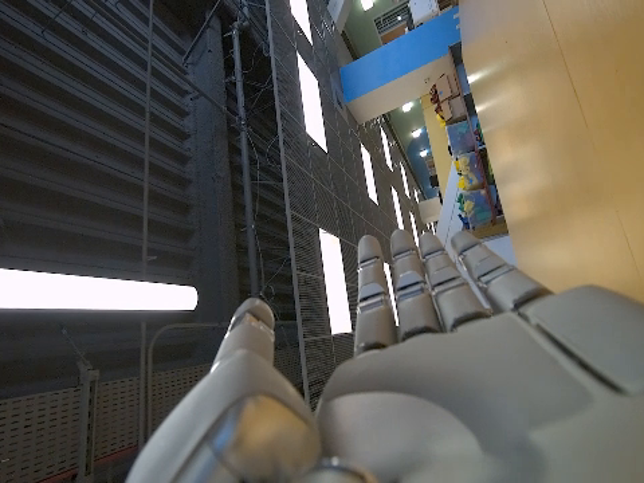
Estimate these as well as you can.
Compute the depth of pixel (584, 223) in camera coordinates.
Around 0.4 m
What's the difference between how far pixel (105, 85) is and how far pixel (27, 158) is from the camera?
Around 0.8 m
Pixel (584, 223) to pixel (423, 197), how far?
Around 6.3 m
Give me the depth of pixel (42, 50).
Around 2.9 m
What's the camera's distance to pixel (247, 124)?
Around 4.9 m
need distance pixel (27, 158) to pixel (105, 85)
Around 1.2 m
Assess if pixel (12, 344) is at a larger distance from the camera than pixel (423, 197). Return a boolean.
False
